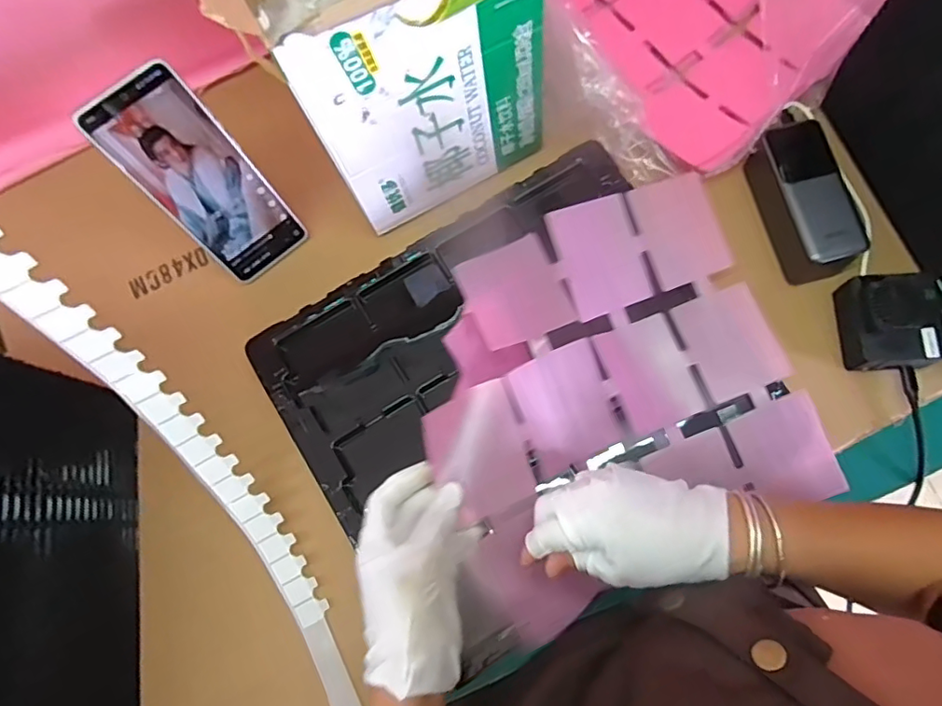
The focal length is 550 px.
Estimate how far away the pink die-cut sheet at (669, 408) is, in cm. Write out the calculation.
Edges: (440, 481), (764, 321)
Actual span parallel to the image plane ≈ 28.2 cm
Span in the image = sqrt((764 - 440)^2 + (481 - 321)^2) = 361 px
Depth = focal length * actual span / span in the image = 550 * 28.2 / 361 = 43.0 cm
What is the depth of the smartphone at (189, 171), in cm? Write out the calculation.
Edges: (114, 85), (275, 264)
Actual span parallel to the image plane ≈ 19.8 cm
Span in the image = sqrt((275 - 114)^2 + (264 - 85)^2) = 241 px
Depth = focal length * actual span / span in the image = 550 * 19.8 / 241 = 45.2 cm
